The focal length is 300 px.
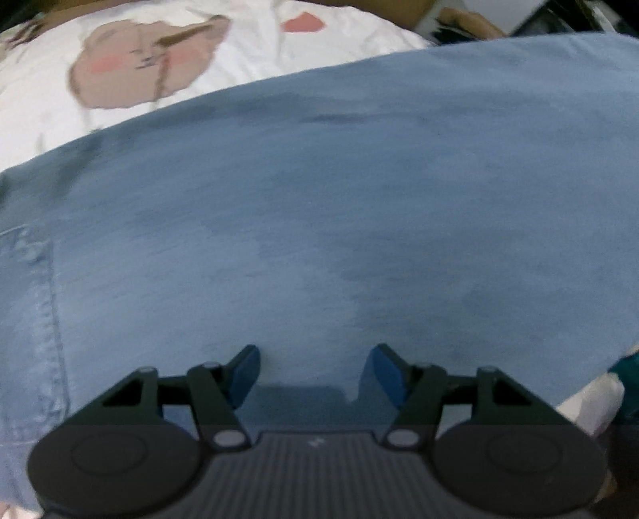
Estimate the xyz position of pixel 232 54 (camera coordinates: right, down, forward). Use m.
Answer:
(-0.084, -0.217, 0.213)

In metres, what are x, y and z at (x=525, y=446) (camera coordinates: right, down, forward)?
(0.045, 0.037, 0.044)

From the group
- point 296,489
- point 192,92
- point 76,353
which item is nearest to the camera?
point 296,489

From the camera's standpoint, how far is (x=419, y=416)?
0.213 feet

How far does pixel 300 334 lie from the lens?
0.14 metres

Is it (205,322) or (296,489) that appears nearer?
(296,489)

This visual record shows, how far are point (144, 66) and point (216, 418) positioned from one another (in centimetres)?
30.5

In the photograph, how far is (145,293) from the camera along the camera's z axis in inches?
5.32

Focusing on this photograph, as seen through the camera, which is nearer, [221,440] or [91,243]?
[221,440]

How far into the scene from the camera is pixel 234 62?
0.21 m

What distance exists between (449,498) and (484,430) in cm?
2.3

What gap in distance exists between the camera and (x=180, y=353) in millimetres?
128

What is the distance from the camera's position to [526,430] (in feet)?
0.16

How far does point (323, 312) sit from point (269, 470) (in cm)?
10.1

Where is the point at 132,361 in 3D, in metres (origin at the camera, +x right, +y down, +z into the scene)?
(-0.094, 0.041, 0.121)

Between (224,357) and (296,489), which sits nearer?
(296,489)

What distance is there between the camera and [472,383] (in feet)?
0.27

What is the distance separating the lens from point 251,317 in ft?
0.46

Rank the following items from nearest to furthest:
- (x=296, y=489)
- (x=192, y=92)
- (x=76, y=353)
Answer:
(x=296, y=489) → (x=76, y=353) → (x=192, y=92)

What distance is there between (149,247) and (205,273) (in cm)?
3.8

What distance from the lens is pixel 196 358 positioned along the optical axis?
12.9cm

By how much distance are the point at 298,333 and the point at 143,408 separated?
8.6 cm

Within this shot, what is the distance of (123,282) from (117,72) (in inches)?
8.87
